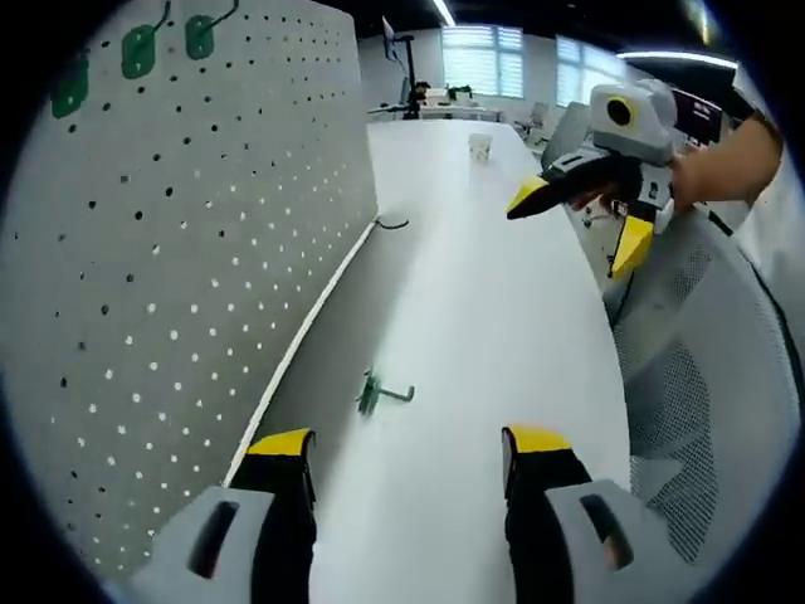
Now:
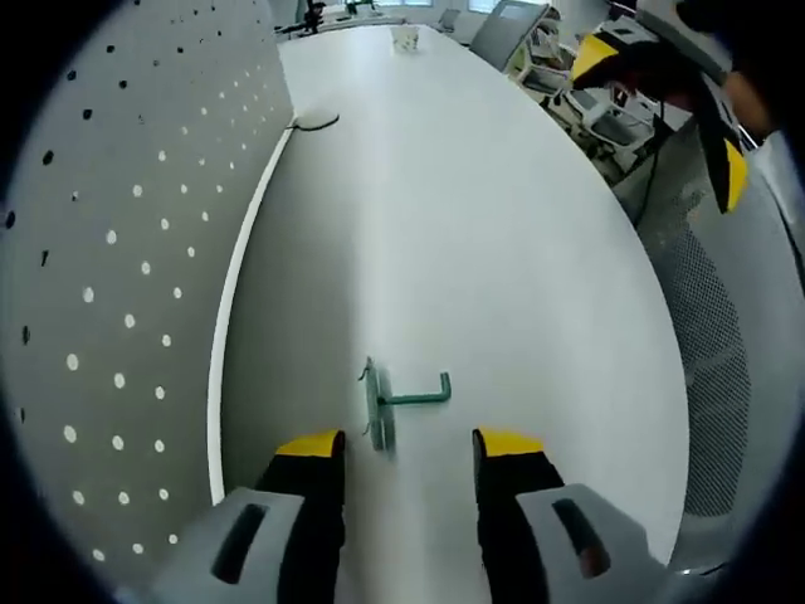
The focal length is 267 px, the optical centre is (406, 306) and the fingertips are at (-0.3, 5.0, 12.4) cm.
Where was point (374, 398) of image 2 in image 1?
[368, 382]
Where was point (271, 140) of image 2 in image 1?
[356, 230]
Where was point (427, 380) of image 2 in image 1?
[402, 387]
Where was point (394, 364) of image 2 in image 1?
[390, 372]
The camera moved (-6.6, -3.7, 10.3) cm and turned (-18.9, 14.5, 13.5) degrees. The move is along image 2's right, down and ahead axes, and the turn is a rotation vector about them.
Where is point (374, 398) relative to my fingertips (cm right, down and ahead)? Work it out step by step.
Match in image 1: (368, 382)
Lens distortion: small
Without the rotation = (368, 382) rotated by (18.9, -14.5, -13.5) degrees = (308, 309)
Shift in y = 309 - 398 = -89 px
Pixels from centre = 309 - 306 = 3 px
Depth = (focal length * move down - pixels from centre * move ahead) / shift = (267 * (-3.7) - 3 * 10.3) / (-89) = (-987.9 - 30.9) / (-89) = -1018.8 / (-89) = 11.4 cm
Right of the camera = (x - centre x) * depth / focal length = (374 - 406) * 11.4 / 267 = -1.4 cm
Down from the camera = (y - centre y) * depth / focal length = (398 - 306) * 11.4 / 267 = 3.9 cm
Offset = (right, down, depth) - fingertips = (-1.4, 3.9, 11.4) - (-0.3, 5.0, 12.4) = (-1.1, -1.1, -1.0) cm
Is that point where the fingertips would close? yes
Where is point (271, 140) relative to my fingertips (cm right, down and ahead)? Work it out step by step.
Match in image 1: (356, 230)
Lens distortion: too large to triangulate
Estimated depth: about 19.6 cm
Right of the camera: about -13.1 cm
Down from the camera: about -16.1 cm
Offset = (right, down, depth) - fingertips = (-13.1, -16.1, 19.6) - (-0.3, 5.0, 12.4) = (-12.8, -21.1, 7.2) cm
Is that point where the fingertips would close? no
